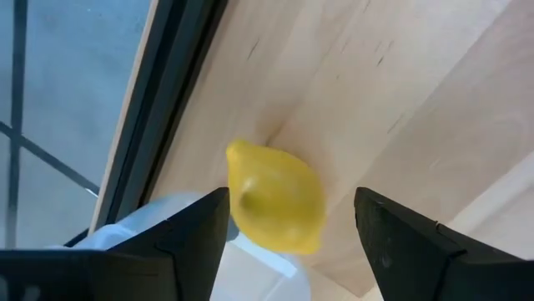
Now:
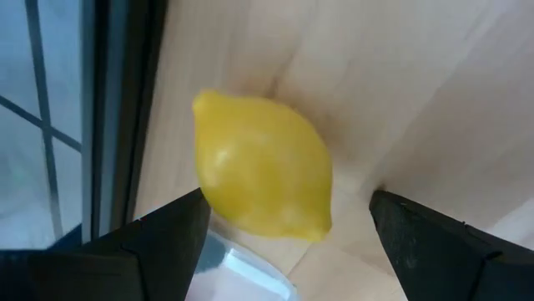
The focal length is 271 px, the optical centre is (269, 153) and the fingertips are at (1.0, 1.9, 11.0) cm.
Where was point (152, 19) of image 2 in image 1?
[189, 81]
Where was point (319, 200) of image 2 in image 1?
[316, 223]
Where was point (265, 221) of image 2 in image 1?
[275, 237]
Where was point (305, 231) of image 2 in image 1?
[304, 244]
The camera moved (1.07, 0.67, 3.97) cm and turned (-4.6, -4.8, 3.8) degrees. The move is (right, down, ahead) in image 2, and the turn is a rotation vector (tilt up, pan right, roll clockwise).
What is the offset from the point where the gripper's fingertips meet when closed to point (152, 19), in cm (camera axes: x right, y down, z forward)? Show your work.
Same point in image 1: (189, 81)
Lens distortion: small
With the camera's turn undone = (189, 81) rotated by (4.6, 4.8, -3.8) degrees = (206, 64)
Disparity in x = 206 - 152 = 54 px
Pixels from centre = 206 - 269 = -63 px
Depth = (focal length * move right - pixels from centre * move ahead) / disparity = (271 * 1.07 - (-63) * 3.97) / 54 = (289.97 - (-250.11)) / 54 = 540.08 / 54 = 10.0 cm
Right of the camera = (x - centre x) * depth / focal length = (152 - 269) * 10.0 / 271 = -4.3 cm
Down from the camera = (y - centre y) * depth / focal length = (19 - 153) * 10.0 / 271 = -4.9 cm
Offset = (right, down, depth) - fingertips = (-4.3, -4.9, 10.0) - (1.0, 1.9, 11.0) = (-5.3, -6.8, -1.0) cm
Would the fingertips close on that exact spot? no
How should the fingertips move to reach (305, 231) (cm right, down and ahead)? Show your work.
Same point in image 1: (304, 244)
Lens distortion: too large to triangulate
Depth by eye ≈ 9.3 cm
Right of the camera = (x - centre x) * depth / focal length = (305 - 269) * 9.3 / 271 = 1.2 cm
Down from the camera = (y - centre y) * depth / focal length = (231 - 153) * 9.3 / 271 = 2.7 cm
Offset = (right, down, depth) - fingertips = (1.2, 2.7, 9.3) - (1.0, 1.9, 11.0) = (0.2, 0.8, -1.7) cm
Would the fingertips close on that exact spot? yes
